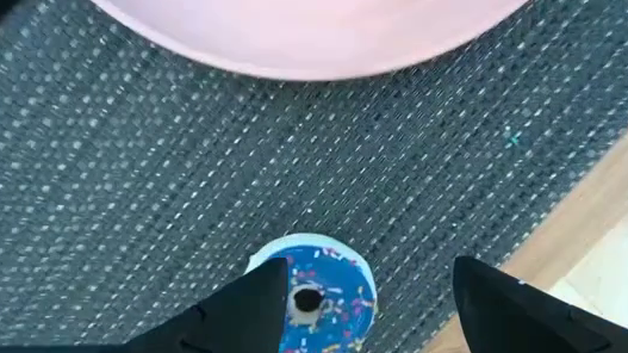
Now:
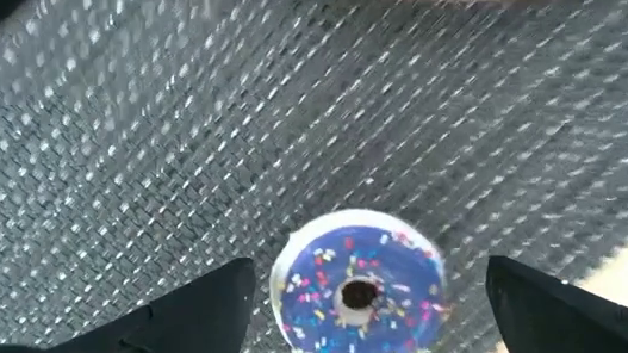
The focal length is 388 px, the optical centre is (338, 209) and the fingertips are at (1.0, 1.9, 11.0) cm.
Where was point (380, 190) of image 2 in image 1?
[319, 216]
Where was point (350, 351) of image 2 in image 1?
[303, 344]
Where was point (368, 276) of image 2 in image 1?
[310, 284]
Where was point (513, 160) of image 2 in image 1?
[420, 183]
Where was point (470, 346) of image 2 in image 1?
[409, 336]
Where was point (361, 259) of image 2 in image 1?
[301, 270]
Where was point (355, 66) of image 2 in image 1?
[288, 125]
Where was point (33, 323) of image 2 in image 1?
[72, 329]
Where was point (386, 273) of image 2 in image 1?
[322, 280]
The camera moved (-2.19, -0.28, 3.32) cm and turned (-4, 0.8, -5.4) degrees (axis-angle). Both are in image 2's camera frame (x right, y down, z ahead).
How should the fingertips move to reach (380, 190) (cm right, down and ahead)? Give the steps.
Same point in image 1: (319, 216)
Lens distortion: small
Without the rotation = (319, 216) rotated by (4, -0.8, 5.4) degrees = (314, 187)
Disparity in x = 314 - 380 = -66 px
Pixels from centre = 314 - 338 = -24 px
Depth = (focal length * move right - pixels from centre * move ahead) / disparity = (388 * (-2.19) - (-24) * 3.32) / (-66) = (-849.72 - (-79.68)) / (-66) = -770.04 / (-66) = 11.7 cm
Right of the camera = (x - centre x) * depth / focal length = (380 - 338) * 11.7 / 388 = 1.3 cm
Down from the camera = (y - centre y) * depth / focal length = (190 - 209) * 11.7 / 388 = -0.6 cm
Offset = (right, down, depth) - fingertips = (1.3, -0.6, 11.7) - (1.0, 1.9, 11.0) = (0.3, -2.5, 0.7) cm
Between the fingers? no
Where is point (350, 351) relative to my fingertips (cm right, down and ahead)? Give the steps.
Same point in image 1: (303, 344)
Lens distortion: small
Without the rotation = (303, 344) rotated by (4, -0.8, 5.4) degrees = (287, 310)
Disparity in x = 287 - 350 = -63 px
Pixels from centre = 287 - 338 = -51 px
Depth = (focal length * move right - pixels from centre * move ahead) / disparity = (388 * (-2.19) - (-51) * 3.32) / (-63) = (-849.72 - (-169.32)) / (-63) = -680.4 / (-63) = 10.8 cm
Right of the camera = (x - centre x) * depth / focal length = (350 - 338) * 10.8 / 388 = 0.3 cm
Down from the camera = (y - centre y) * depth / focal length = (351 - 209) * 10.8 / 388 = 4.0 cm
Offset = (right, down, depth) - fingertips = (0.3, 4.0, 10.8) - (1.0, 1.9, 11.0) = (-0.7, 2.1, -0.2) cm
Between the fingers? no
